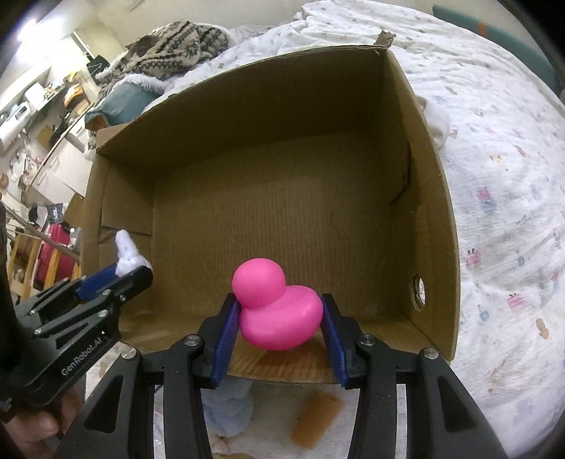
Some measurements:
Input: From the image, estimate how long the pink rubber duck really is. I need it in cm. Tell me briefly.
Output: Somewhere around 4.7 centimetres.
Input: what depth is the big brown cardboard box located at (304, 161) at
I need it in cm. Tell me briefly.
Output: Estimated at 19.5 centimetres.
